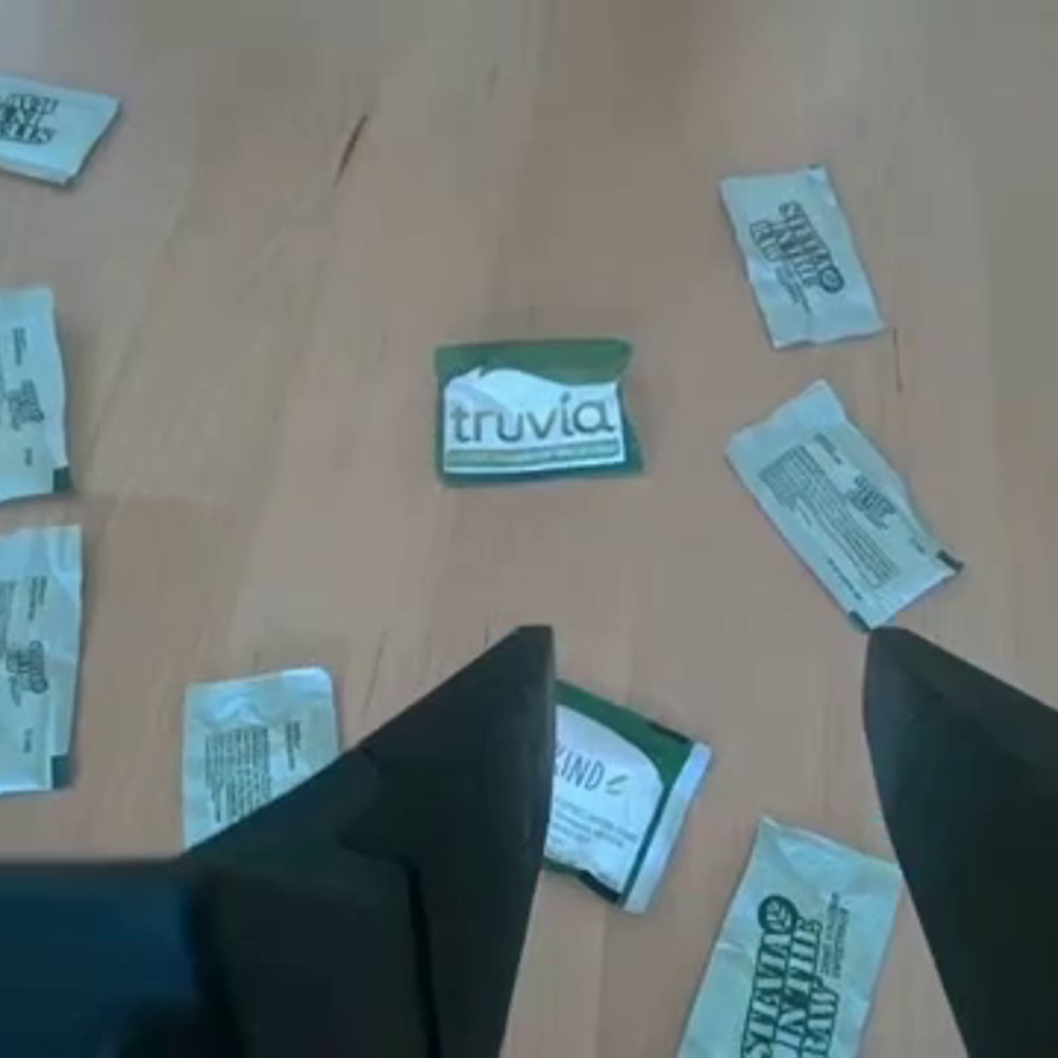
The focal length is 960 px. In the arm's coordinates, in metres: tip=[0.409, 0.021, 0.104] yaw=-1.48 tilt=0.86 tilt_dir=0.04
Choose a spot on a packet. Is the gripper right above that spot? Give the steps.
Packet: at (621, 794)
Going straight down, the gripper lands at: (628, 853)
Error right in the picture ≈ -0.002 m
Error up in the picture ≈ 0.012 m
Picture right, in the arm's axes = (cos(yaw), sin(yaw)) = (cos(-1.48), sin(-1.48)) = (0.091, -0.996)
Picture up, in the arm's axes = (-sin(yaw), cos(yaw)) = (0.996, 0.091)
Move = error right × picture right + error up × picture up = -0.002 × (0.091, -0.996) + 0.012 × (0.996, 0.091) = (0.012, 0.003) m
Goal = tip + move = (0.409, 0.021) + (0.012, 0.003) = (0.421, 0.024) m
Distance to move = √(0.012² + 0.003²) = 0.012 m
Lined up (within 0.02 m)? 0.012 < 0.02, so yes
